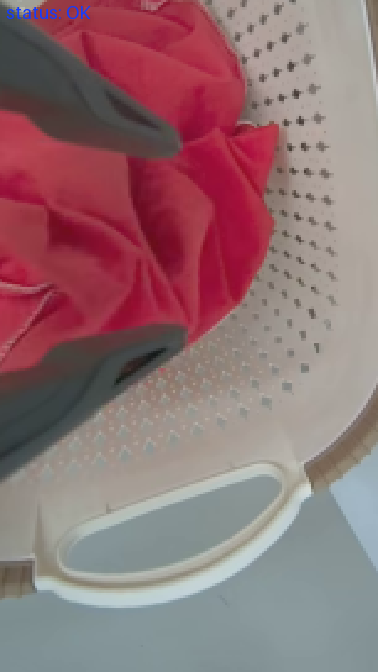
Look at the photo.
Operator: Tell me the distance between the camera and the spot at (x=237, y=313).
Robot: 10.6 inches
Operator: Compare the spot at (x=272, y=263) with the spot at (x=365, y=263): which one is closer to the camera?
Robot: The spot at (x=365, y=263)
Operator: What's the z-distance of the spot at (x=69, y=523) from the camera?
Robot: 7.5 inches
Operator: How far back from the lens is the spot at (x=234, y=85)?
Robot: 7.4 inches
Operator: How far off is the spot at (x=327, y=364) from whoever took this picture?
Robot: 8.0 inches
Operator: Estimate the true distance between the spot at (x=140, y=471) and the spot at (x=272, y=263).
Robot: 5.2 inches
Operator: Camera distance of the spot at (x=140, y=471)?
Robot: 8.1 inches
